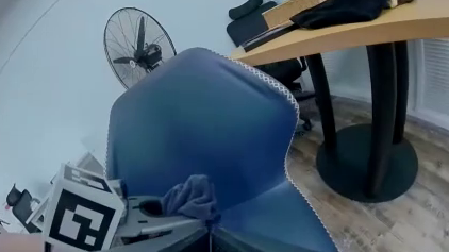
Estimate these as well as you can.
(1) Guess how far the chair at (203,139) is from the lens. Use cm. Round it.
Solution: Looks like 33 cm.
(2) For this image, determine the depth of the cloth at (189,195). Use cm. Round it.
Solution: Looks like 21 cm.
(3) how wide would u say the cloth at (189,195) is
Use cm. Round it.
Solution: Just about 6 cm.
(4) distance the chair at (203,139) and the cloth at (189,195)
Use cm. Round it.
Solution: Roughly 14 cm.
